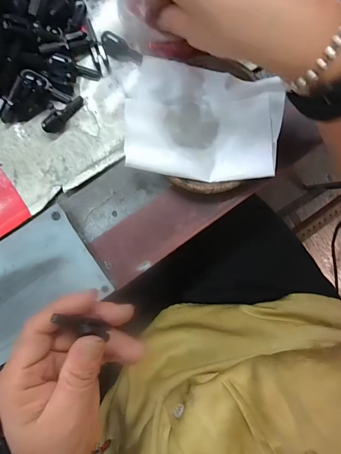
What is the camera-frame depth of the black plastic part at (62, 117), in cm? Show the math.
Edges: (79, 95), (48, 133)
Real size parallel to the image plane ≈ 4.3 cm
Size in the image = √((79 - 48)² + (133 - 95)²) = 49 px
Focal length ≈ 330 px
Distance from the camera = focal length · real size / size in the image = 330 · 4.3 / 49 = 29.0 cm
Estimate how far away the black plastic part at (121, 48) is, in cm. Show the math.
Edges: (100, 38), (141, 62)
Real size parallel to the image plane ≈ 4.2 cm
Size in the image = √((141 - 100)² + (62 - 38)²) = 48 px
Distance from the camera = focal length · real size / size in the image = 330 · 4.2 / 48 = 28.9 cm
